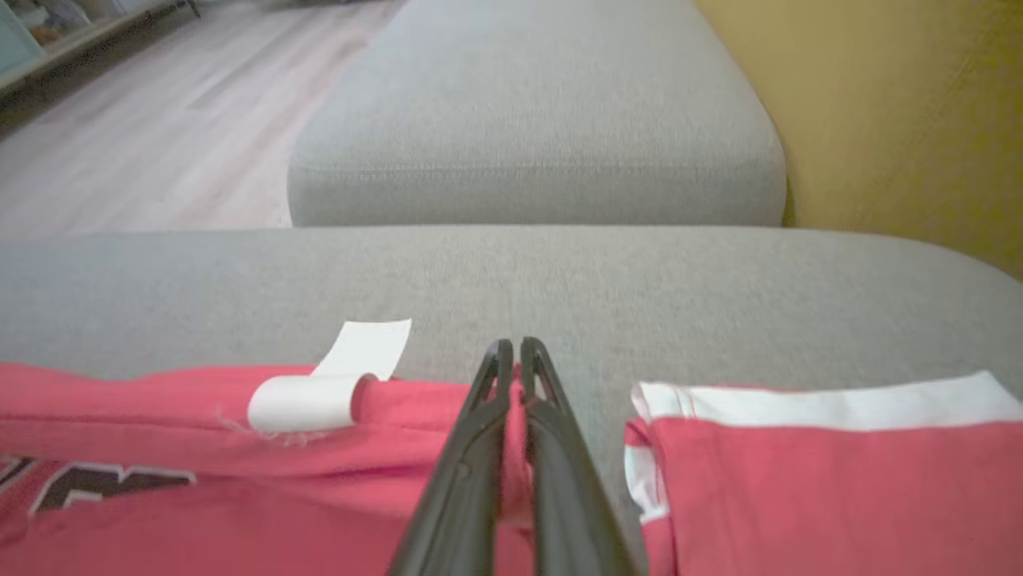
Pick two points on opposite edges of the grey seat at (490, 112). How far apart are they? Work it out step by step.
Actual size ≈ 49.9 cm
Edges: (317, 113), (765, 112)
Size in pixels = √((765 − 317)² + (113 − 112)²) = 448 px
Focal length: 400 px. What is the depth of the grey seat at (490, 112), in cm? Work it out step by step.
Distance from the camera = focal length × actual size / size in pixels = 400 × 49.9 / 448 = 44.6 cm
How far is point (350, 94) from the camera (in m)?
0.463
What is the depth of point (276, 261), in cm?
27.2
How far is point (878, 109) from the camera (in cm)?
31.5
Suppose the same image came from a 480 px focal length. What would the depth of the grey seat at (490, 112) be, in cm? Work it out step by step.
Distance from the camera = focal length × actual size / size in pixels = 480 × 49.9 / 448 = 53.5 cm
